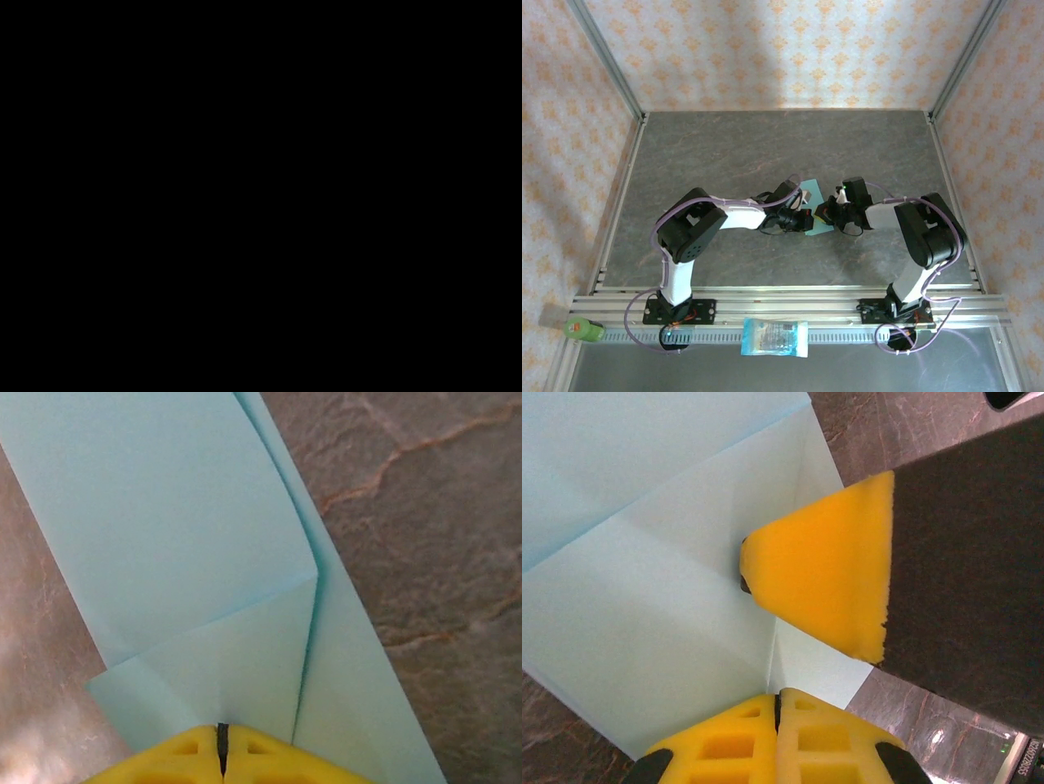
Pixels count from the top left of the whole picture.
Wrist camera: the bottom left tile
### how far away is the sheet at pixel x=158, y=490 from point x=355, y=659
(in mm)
Estimated: 50 mm.

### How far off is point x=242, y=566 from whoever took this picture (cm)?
Roughly 7.4 cm from the viewpoint.

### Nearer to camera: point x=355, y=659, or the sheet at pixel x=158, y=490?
Looks like point x=355, y=659.

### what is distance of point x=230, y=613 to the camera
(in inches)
Looks like 3.1 in.

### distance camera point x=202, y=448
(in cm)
Point x=202, y=448 sits about 7.2 cm away.

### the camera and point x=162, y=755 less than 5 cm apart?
no

